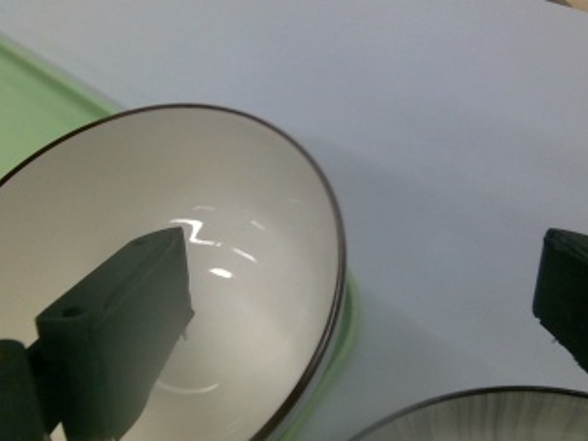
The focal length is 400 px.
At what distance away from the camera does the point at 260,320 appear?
159 mm

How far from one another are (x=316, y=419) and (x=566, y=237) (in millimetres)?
103

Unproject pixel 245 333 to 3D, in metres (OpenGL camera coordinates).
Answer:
(-0.019, -0.044, -0.158)

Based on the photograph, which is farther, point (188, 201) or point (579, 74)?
point (579, 74)

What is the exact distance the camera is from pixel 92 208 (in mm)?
150

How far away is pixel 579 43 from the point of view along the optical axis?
21.3cm

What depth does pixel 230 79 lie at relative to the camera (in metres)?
0.241

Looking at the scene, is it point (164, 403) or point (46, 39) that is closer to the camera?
point (164, 403)

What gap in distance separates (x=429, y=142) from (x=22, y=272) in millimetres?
175

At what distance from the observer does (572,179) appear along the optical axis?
172mm

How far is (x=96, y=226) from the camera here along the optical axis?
15.2 centimetres

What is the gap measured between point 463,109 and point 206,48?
0.537 ft

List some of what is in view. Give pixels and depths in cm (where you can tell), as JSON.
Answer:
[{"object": "white plate", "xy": [495, 418], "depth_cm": 11.2}, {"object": "white bowl", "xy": [256, 228]}]

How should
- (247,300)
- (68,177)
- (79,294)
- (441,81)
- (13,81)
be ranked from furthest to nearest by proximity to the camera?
1. (13,81)
2. (441,81)
3. (247,300)
4. (68,177)
5. (79,294)

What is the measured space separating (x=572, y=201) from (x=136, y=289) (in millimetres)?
179

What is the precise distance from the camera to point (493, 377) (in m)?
0.138

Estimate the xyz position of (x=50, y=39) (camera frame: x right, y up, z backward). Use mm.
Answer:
(-169, 127, -291)

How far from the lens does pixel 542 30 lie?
222 mm
